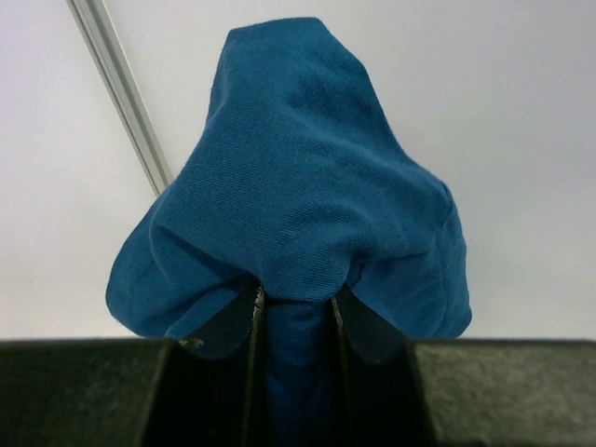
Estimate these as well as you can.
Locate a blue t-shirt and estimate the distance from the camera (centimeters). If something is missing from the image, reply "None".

(298, 186), 11.0 cm

